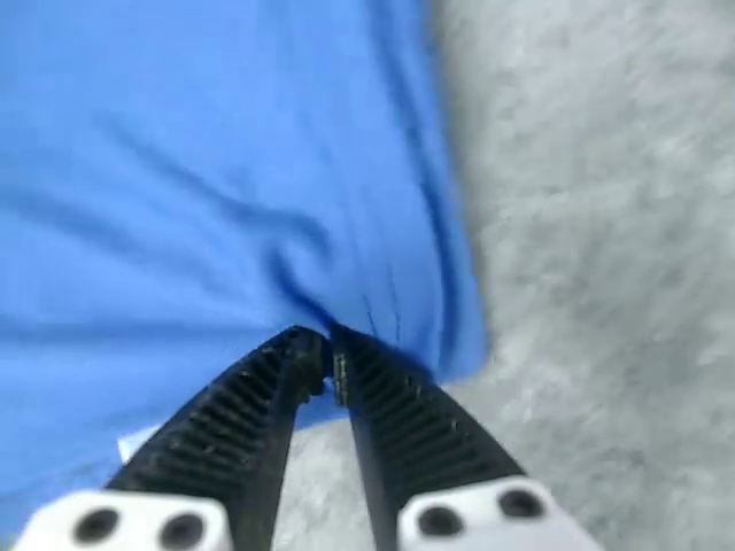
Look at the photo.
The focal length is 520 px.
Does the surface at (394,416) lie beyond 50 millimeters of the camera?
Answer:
yes
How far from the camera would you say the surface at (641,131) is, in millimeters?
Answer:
Maybe 113 millimeters.
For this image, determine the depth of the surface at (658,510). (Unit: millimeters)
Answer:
Its depth is about 145 millimeters.
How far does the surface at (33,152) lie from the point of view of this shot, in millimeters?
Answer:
Depth: 122 millimeters.
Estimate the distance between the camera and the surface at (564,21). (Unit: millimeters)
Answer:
108 millimeters from the camera.
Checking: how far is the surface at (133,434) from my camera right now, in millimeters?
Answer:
Maybe 138 millimeters.
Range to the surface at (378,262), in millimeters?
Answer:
Its depth is about 125 millimeters.
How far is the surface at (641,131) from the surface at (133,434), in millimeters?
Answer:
roughly 144 millimeters
